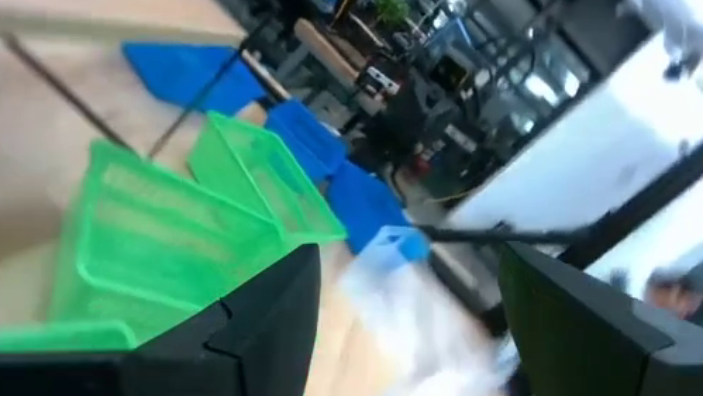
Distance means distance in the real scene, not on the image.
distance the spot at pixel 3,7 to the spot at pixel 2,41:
29.7 centimetres
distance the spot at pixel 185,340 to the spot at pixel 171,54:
49.8 centimetres
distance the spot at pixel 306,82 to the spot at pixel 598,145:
245.5 centimetres
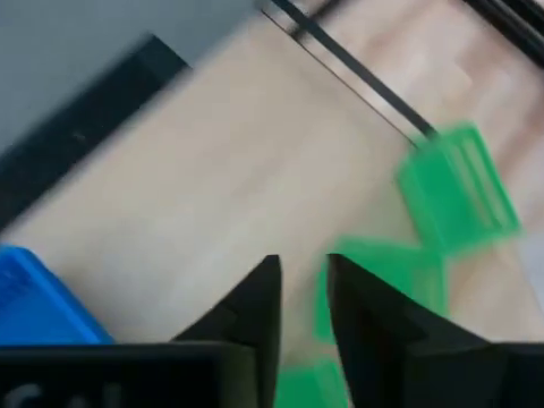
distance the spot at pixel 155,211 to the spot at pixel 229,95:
12.3 centimetres
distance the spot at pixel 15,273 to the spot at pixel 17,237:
5.7 centimetres
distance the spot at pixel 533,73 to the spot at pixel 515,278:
34.0 centimetres
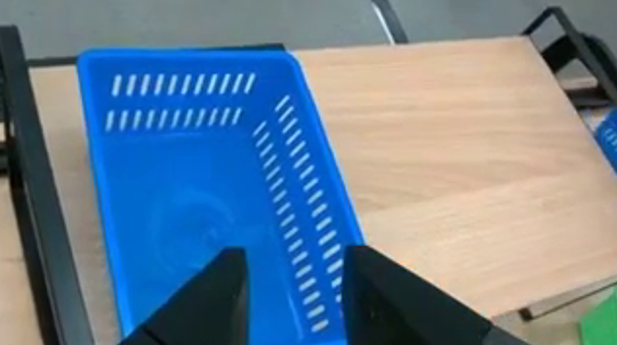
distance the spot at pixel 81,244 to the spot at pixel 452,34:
206.1 centimetres
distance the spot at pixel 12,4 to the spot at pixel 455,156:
143.6 centimetres
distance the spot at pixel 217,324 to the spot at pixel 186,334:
0.5 centimetres
